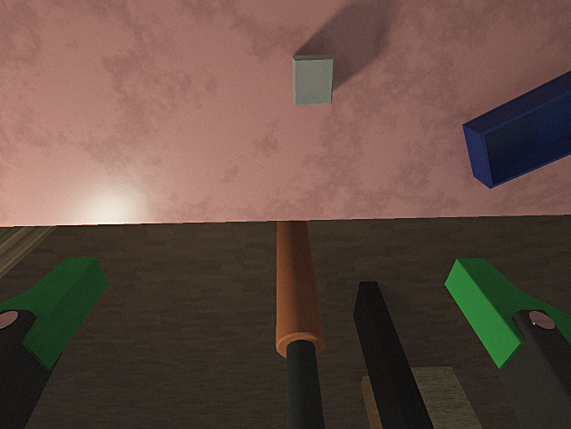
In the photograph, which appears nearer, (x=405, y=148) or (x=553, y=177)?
(x=405, y=148)

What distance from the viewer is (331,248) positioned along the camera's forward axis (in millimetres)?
1591

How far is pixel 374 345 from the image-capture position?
1.493 metres

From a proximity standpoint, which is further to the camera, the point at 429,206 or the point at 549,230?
the point at 549,230

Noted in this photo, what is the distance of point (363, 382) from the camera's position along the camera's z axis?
240.2 cm

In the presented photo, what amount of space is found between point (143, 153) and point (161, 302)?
1762mm

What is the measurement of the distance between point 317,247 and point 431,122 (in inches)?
51.67

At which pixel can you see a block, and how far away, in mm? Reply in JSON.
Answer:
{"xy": [312, 79], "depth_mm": 245}

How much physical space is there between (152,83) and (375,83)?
0.224m

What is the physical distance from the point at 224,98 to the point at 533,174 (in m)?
0.382

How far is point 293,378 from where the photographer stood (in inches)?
17.30

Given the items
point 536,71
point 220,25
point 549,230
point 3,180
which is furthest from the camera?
point 549,230

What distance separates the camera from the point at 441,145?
1.047ft

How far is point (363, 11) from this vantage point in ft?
0.812

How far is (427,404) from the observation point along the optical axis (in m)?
2.119

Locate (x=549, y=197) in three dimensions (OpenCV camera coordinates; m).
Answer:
(0.345, -0.023, 0.362)

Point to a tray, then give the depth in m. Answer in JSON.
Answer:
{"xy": [522, 135], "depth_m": 0.312}

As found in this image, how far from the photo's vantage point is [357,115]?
298 mm

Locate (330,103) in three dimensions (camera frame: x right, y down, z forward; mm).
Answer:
(42, -103, 256)
